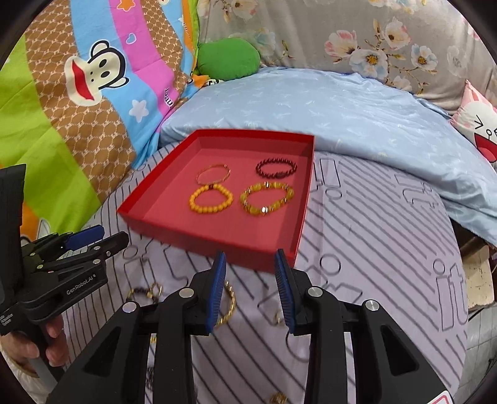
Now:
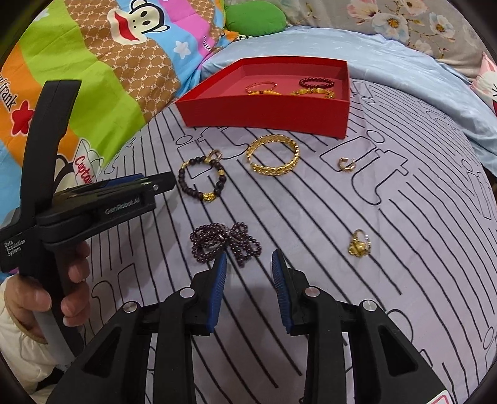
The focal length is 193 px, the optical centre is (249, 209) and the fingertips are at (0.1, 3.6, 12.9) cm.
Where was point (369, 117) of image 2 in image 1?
[328, 230]
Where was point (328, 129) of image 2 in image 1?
[271, 270]
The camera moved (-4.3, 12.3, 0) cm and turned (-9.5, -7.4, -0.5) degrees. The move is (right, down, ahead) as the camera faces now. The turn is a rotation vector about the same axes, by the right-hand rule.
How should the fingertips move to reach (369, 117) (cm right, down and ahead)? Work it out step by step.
Match in image 1: (328, 230)
Lens distortion: too large to triangulate
Depth ≈ 21.8 cm
Right of the camera ≈ 17.5 cm
Down from the camera ≈ -13.3 cm
Offset = (right, down, depth) - fingertips = (17.5, -13.3, 21.8) - (0.1, 3.6, 12.9) = (17.4, -16.9, 8.9) cm
Between the fingers? no
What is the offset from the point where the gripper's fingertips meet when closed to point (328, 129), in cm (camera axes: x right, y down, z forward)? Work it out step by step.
Match in image 1: (271, 270)
Lens distortion: too large to triangulate
Depth ≈ 19.6 cm
Right of the camera ≈ 9.2 cm
Down from the camera ≈ -9.3 cm
Offset = (right, down, depth) - fingertips = (9.2, -9.3, 19.6) - (0.1, 3.6, 12.9) = (9.1, -12.9, 6.7) cm
Between the fingers? no
